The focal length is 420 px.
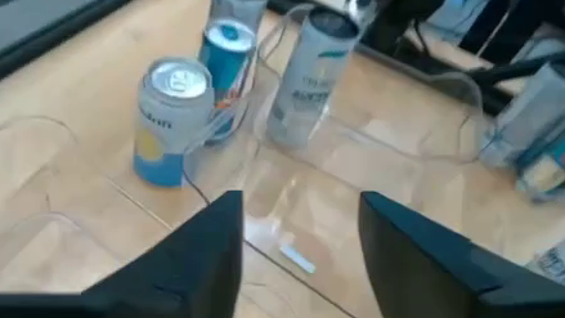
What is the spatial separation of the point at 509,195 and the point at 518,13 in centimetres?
70.8

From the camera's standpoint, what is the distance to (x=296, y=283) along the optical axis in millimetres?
392

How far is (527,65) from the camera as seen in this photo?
632mm

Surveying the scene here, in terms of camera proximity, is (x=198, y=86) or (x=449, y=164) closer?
(x=198, y=86)

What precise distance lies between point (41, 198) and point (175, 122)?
148 mm

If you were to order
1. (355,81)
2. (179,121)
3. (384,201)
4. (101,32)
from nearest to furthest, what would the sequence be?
(384,201), (179,121), (101,32), (355,81)

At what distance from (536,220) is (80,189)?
1.783 feet

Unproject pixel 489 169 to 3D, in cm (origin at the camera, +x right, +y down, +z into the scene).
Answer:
(28.8, 1.4, 58.9)

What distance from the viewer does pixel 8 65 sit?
44.3cm

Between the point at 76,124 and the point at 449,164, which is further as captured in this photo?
the point at 449,164

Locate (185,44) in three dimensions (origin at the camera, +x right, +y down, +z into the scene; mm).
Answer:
(-135, -160, 572)

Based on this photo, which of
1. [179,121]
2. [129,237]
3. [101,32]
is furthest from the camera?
[101,32]

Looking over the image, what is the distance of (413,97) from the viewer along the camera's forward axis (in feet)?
2.133

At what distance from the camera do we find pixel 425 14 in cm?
63.5

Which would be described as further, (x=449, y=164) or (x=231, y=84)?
(x=449, y=164)

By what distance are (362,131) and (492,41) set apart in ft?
2.566

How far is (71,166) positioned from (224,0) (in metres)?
0.220

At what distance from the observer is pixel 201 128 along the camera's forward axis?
362 mm

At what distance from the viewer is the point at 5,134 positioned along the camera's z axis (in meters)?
0.399

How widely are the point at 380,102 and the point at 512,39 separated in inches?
26.47

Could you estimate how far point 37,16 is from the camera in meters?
1.796

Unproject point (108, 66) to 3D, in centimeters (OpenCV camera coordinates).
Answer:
(-21.4, -11.4, 50.2)

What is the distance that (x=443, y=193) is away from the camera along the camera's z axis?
0.531 metres
